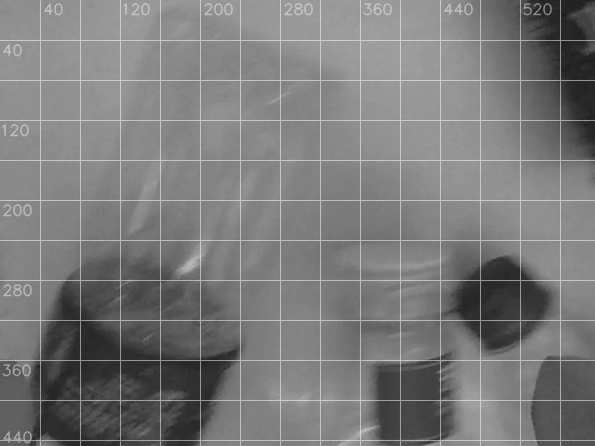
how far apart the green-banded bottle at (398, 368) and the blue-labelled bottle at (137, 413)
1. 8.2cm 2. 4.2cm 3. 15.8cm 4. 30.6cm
1. 8.2cm
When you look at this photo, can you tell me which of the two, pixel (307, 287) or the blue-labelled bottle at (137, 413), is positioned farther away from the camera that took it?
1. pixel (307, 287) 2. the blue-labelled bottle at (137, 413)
1. pixel (307, 287)
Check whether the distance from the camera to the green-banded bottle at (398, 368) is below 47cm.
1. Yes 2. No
1. Yes
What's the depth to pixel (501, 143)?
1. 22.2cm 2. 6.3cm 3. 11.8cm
1. 22.2cm
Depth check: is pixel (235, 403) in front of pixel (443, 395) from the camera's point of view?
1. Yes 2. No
2. No
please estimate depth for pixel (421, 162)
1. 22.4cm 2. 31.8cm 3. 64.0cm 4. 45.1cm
1. 22.4cm
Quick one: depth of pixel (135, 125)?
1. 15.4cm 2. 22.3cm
2. 22.3cm
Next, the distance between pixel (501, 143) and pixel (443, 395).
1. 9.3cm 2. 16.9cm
1. 9.3cm
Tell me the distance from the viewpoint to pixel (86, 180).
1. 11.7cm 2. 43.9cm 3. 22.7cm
3. 22.7cm
